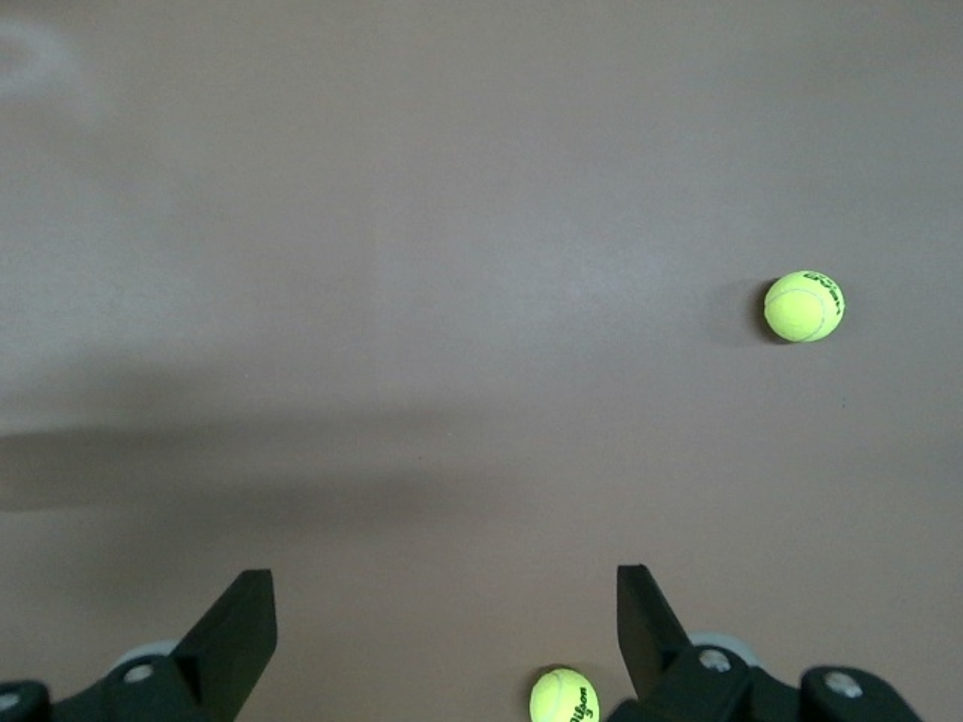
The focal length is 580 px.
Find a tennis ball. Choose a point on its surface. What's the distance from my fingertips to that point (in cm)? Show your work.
Where the fingertips would meet: pixel (446, 575), depth ≈ 16.4 cm
Tennis ball: pixel (804, 301), depth ≈ 52.3 cm
Forward = object depth - fingertip depth = 52.3 - 16.4 = 35.9 cm
Right of the fingertips ≈ 29.9 cm
Down from the fingertips ≈ -11.6 cm
Total distance = √(forward² + right² + down²) = √(35.9² + 29.9² + (-11.6)²) = 48.1 cm
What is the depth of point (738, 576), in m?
0.60
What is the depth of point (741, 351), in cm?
58.1
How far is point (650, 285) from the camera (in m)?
0.58
